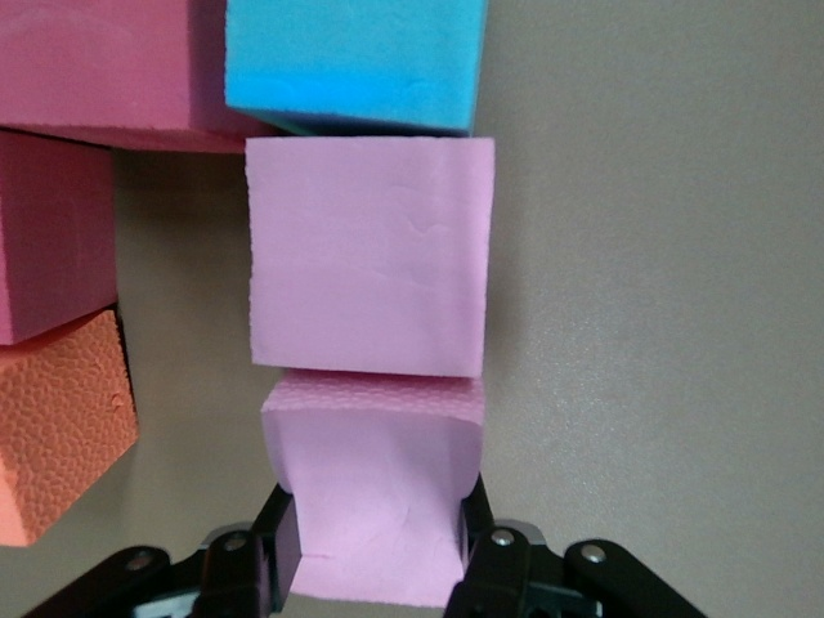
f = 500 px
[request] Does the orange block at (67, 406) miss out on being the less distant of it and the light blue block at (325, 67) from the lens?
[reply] yes
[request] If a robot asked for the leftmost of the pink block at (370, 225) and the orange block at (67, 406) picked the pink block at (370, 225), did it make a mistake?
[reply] yes
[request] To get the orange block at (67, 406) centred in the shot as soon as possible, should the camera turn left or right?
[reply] left
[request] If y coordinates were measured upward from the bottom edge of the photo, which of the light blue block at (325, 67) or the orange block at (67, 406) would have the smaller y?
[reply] the orange block
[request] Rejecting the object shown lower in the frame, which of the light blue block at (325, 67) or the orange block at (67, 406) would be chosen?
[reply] the light blue block
